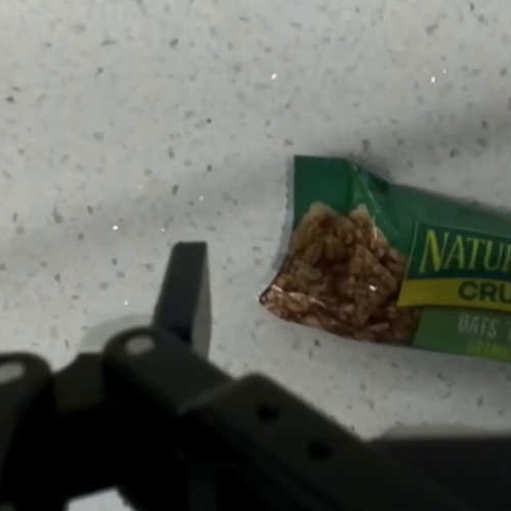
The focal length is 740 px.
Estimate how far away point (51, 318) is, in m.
0.23
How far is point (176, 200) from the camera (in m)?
0.22
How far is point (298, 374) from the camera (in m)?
0.24
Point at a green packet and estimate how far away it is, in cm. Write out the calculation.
Position in the image: (418, 268)
Edges: (460, 353), (495, 208)
Size in the image = √((495 - 460)² + (353 - 208)²) = 149 px
Real size ≈ 4.1 cm
Distance = focal length × real size / size in the image = 740 × 4.1 / 149 = 20.4 cm
